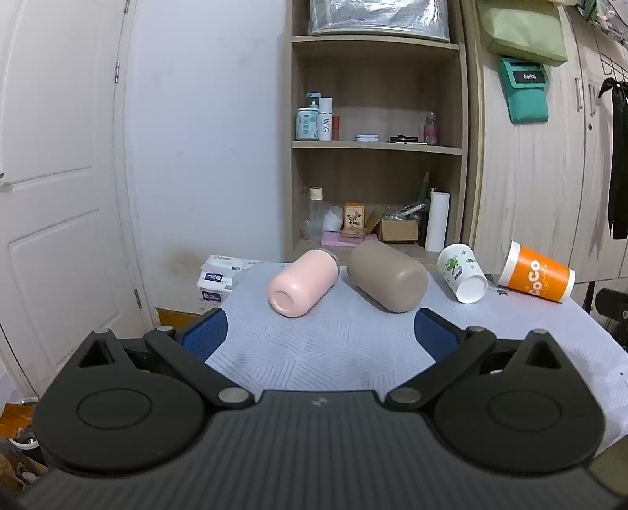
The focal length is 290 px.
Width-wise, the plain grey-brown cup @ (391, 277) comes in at 7.3 centimeters.
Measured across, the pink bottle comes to 5.9 centimeters.
